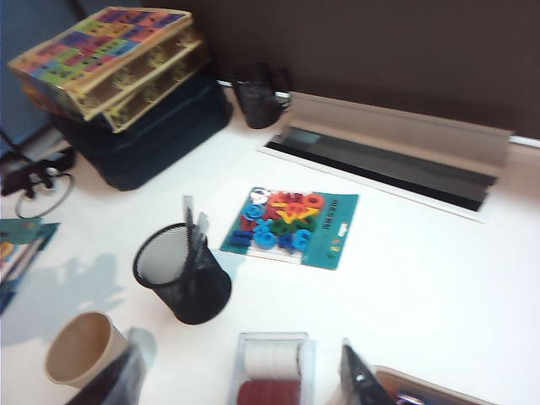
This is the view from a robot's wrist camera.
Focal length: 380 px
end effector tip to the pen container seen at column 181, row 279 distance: 33 cm
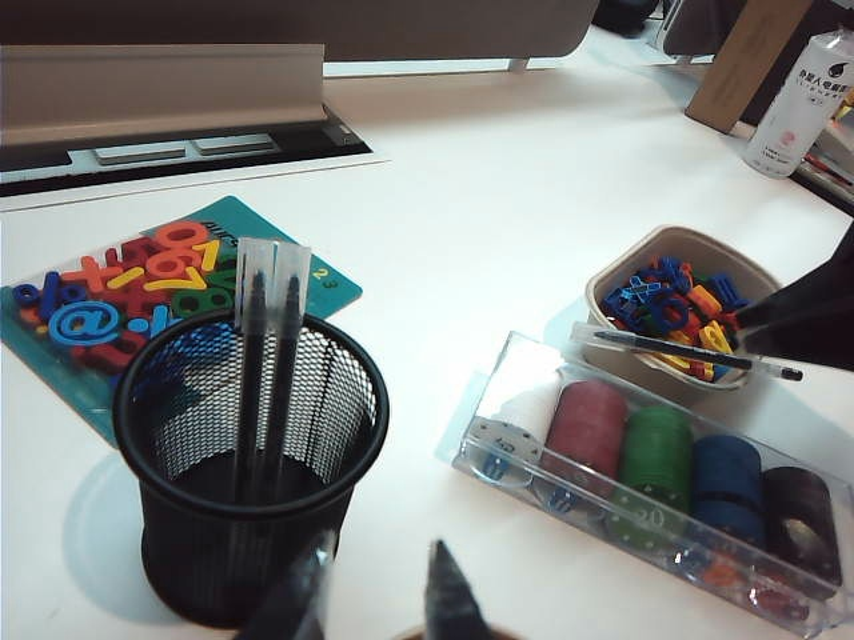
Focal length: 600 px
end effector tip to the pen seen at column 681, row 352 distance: 31 cm
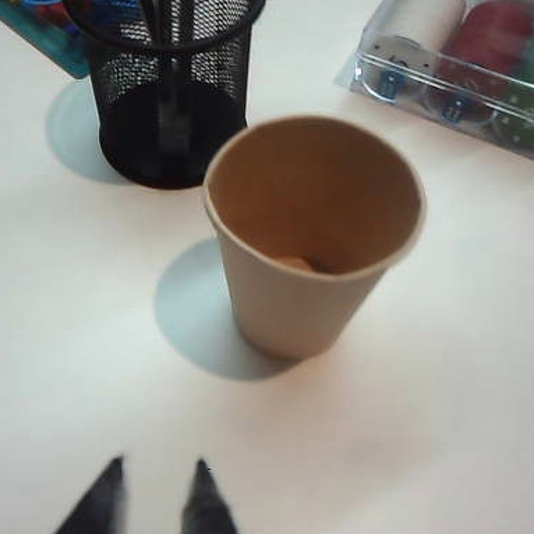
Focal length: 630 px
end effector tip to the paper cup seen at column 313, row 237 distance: 21 cm
